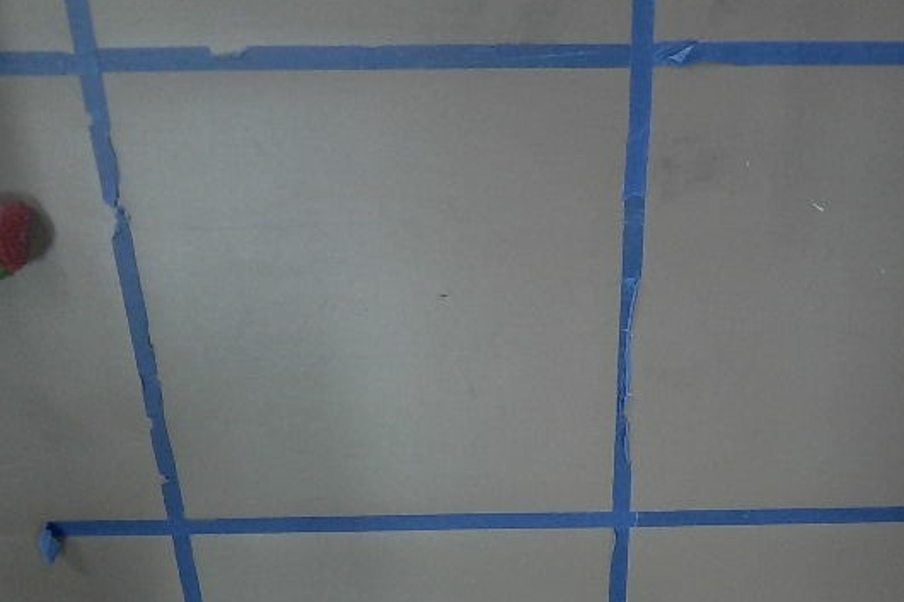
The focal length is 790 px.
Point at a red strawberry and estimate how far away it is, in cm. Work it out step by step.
Pixel: (17, 214)
Edge pixels: (16, 202), (16, 270)
Span in the image = 270 − 202 = 68 px
Real span ≈ 3.2 cm
Distance = focal length × real span / span in the image = 790 × 3.2 / 68 = 37.2 cm
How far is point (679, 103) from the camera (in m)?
0.358
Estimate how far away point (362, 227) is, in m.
0.375
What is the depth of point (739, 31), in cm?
34.8
